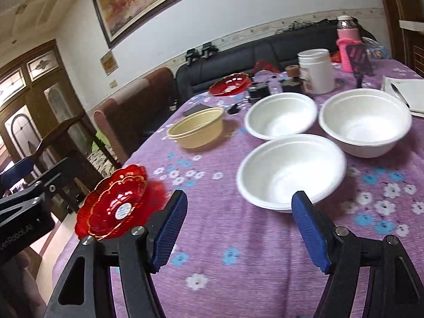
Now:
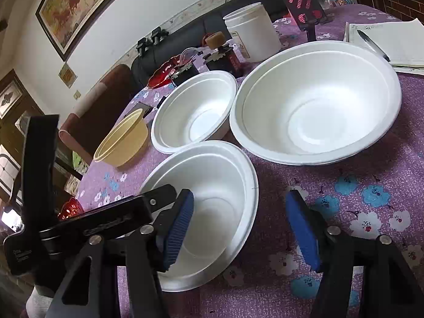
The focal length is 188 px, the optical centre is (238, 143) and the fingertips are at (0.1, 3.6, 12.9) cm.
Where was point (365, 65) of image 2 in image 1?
[394, 107]
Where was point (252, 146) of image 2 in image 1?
[339, 137]
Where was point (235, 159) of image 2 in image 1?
[327, 144]
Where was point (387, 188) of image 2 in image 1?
[403, 173]
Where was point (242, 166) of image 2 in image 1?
[333, 148]
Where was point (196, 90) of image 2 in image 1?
[279, 103]
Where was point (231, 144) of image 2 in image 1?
[322, 137]
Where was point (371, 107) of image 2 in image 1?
[394, 132]
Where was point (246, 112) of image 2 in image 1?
[327, 121]
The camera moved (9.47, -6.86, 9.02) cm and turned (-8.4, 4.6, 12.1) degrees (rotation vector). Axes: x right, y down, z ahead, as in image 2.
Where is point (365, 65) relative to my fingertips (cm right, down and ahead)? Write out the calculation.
Match in image 1: (394, 107)
Lens distortion: too large to triangulate
Estimated depth ≈ 13.8 cm
Right of the camera ≈ 12.2 cm
Down from the camera ≈ -7.5 cm
From the fingertips = (right, down, depth) - fingertips = (12.2, -7.5, 13.8) - (0.1, 3.6, 12.9) = (12.1, -11.1, 0.9) cm
Between the fingers? no
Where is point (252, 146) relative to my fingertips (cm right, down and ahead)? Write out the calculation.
Match in image 1: (339, 137)
Lens distortion: too large to triangulate
Estimated depth ≈ 13.4 cm
Right of the camera = (x - centre x) * depth / focal length = (252 - 238) * 13.4 / 188 = 1.0 cm
Down from the camera = (y - centre y) * depth / focal length = (146 - 143) * 13.4 / 188 = 0.2 cm
From the fingertips = (right, down, depth) - fingertips = (1.0, 0.2, 13.4) - (0.1, 3.6, 12.9) = (0.9, -3.4, 0.5) cm
Between the fingers? no
